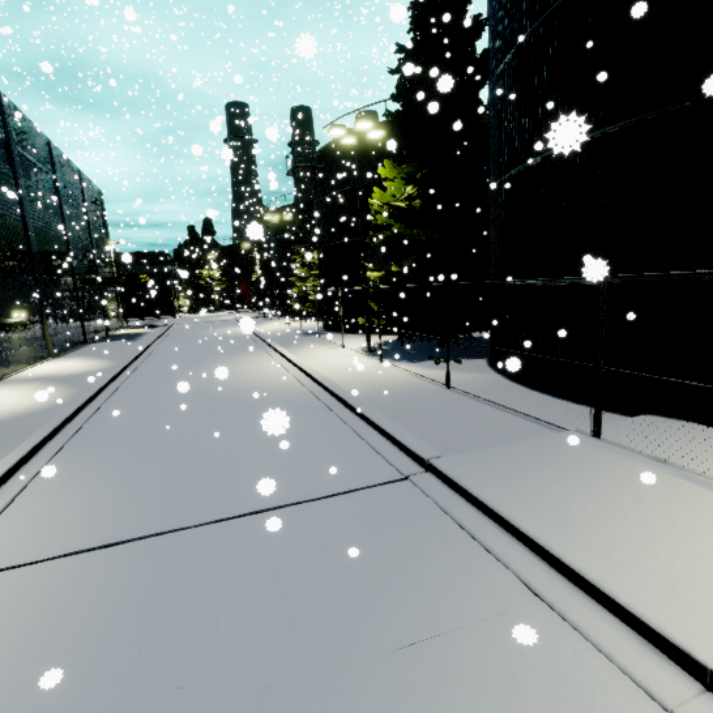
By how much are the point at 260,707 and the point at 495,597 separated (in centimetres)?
250

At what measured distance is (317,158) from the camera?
28.6 meters

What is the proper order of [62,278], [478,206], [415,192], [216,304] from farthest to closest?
[216,304] > [62,278] > [415,192] > [478,206]

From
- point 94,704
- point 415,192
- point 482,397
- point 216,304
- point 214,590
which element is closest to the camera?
point 94,704

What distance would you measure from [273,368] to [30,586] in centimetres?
1335

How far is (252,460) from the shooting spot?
8.32m

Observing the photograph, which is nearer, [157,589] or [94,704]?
[94,704]

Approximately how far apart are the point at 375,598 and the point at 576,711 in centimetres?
193

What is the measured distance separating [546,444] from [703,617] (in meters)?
4.00

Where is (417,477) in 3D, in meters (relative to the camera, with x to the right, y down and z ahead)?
(1.02, 2.05, 7.03)

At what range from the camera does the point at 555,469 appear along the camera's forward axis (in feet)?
21.7

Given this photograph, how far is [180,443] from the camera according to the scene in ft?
31.3

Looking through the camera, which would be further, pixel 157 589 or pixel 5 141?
pixel 5 141

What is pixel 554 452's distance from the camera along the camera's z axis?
7.24 metres

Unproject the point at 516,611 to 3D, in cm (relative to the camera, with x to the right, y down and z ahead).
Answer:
(160, 256, 417)

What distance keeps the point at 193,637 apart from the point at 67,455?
23.6 ft

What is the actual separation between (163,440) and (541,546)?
835 cm

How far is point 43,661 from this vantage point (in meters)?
3.83

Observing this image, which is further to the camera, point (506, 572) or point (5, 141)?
point (5, 141)

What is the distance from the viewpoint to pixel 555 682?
3.41 metres

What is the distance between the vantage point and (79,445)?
385 inches

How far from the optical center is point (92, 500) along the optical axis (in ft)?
22.9

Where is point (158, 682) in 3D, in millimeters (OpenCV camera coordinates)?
(-1739, 2865, 3561)
